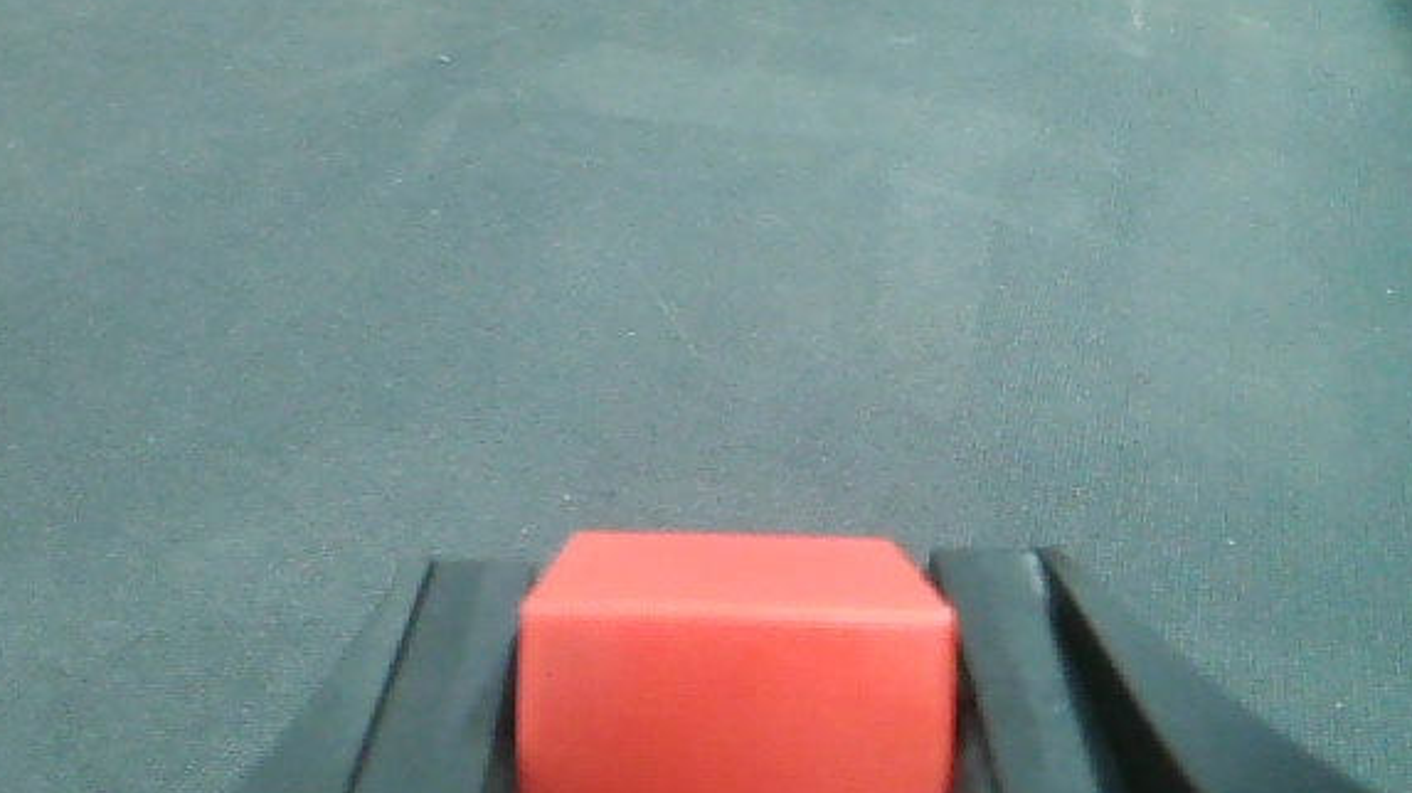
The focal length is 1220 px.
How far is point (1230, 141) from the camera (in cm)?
62.7
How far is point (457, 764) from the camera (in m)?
0.087
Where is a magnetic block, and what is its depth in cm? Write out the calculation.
Position in the image: (735, 715)
Opposite edges: (518, 735), (952, 735)
Span in pixels = 952 - 518 = 434 px
Real span ≈ 3.5 cm
Distance = focal length · real span / span in pixels = 1220 · 3.5 / 434 = 9.8 cm
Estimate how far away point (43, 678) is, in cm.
36.8
